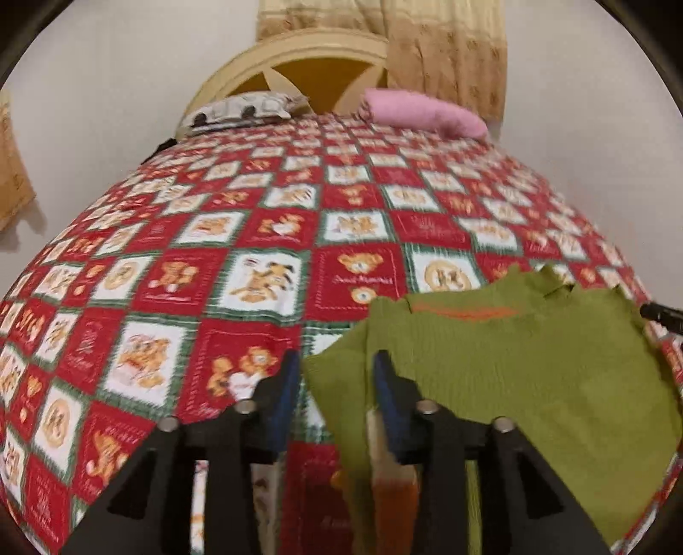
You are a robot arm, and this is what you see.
Question: In this picture, how far from the camera is the spot at pixel [335, 363]?
Answer: 5.5 inches or so.

Question: Point to the green knitted sweater, then give the depth in inches.
Answer: [512, 366], 5.5 inches

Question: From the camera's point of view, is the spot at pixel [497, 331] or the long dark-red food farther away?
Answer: I don't see the long dark-red food anywhere in the frame.

Question: How much extra depth does the spot at pixel [286, 77] have over the spot at pixel [402, 156]?
Answer: Depth difference is 17.9 inches.

Question: Depth reading at the patterned pillow?
Answer: Roughly 32.5 inches.

Question: Checking: how far is the pink pillow from my camera right now?
Answer: Roughly 28.9 inches from the viewpoint.

